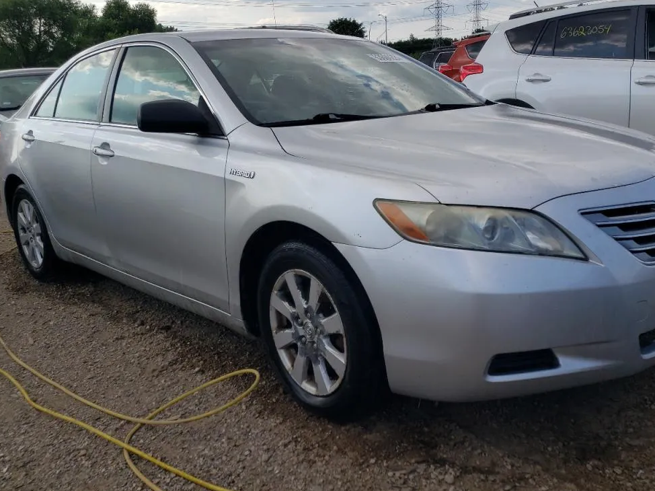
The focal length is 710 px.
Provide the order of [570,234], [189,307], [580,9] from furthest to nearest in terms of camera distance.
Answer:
1. [580,9]
2. [189,307]
3. [570,234]

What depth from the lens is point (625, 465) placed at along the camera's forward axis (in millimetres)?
2408

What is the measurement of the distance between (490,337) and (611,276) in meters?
0.44

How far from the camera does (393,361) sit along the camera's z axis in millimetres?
2461

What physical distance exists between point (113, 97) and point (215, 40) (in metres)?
0.77

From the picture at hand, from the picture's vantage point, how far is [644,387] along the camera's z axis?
291 centimetres

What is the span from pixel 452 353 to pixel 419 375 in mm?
171

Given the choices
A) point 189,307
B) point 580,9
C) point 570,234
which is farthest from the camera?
point 580,9

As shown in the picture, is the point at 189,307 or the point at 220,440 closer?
the point at 220,440

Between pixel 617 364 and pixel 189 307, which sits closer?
pixel 617 364

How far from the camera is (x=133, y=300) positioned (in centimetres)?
462

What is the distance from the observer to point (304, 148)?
2.83 meters

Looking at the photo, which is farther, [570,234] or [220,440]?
[220,440]

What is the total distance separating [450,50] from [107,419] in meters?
16.7

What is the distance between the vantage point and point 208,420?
2998 millimetres

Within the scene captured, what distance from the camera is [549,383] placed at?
2347mm

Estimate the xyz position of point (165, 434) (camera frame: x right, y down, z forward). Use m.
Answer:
(-0.65, 0.76, 2.92)

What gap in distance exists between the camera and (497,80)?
6861 millimetres

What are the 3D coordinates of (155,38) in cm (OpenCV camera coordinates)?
(-91, -111, 380)

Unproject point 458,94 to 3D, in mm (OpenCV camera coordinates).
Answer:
(736, -845, 3916)

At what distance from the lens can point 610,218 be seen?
2367 mm

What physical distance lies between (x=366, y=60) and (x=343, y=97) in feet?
1.81

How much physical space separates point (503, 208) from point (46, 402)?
2.26 metres
